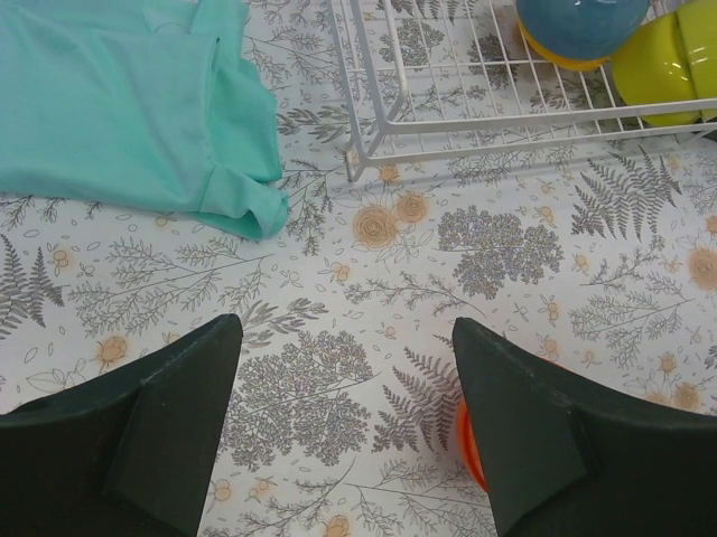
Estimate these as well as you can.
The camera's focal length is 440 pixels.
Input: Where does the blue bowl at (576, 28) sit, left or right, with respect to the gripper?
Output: Right.
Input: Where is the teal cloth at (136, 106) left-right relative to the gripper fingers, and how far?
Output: Left: 16.9 centimetres.
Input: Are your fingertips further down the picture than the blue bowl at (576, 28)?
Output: Yes.
